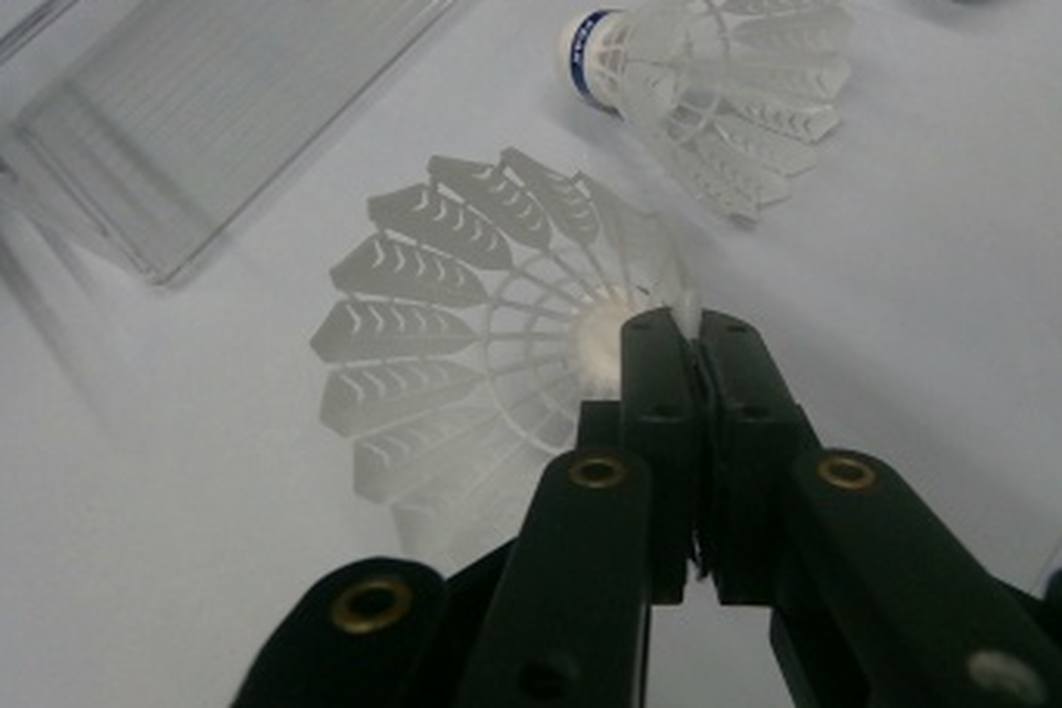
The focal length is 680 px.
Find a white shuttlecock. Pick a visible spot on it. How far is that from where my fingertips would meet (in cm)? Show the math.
Where the fingertips would meet: at (682, 390), depth ≈ 11.2 cm
White shuttlecock: at (715, 63), depth ≈ 19.3 cm
Forward = object depth − fingertip depth = 19.3 − 11.2 = 8.1 cm
Right of the fingertips ≈ 1.6 cm
Down from the fingertips ≈ -8.9 cm
Total distance = √(forward² + right² + down²) = √(8.1² + 1.6² + (-8.9)²) = 12.1 cm
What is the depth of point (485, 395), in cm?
16.3
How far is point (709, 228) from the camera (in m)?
0.180
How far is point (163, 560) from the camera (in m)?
0.182
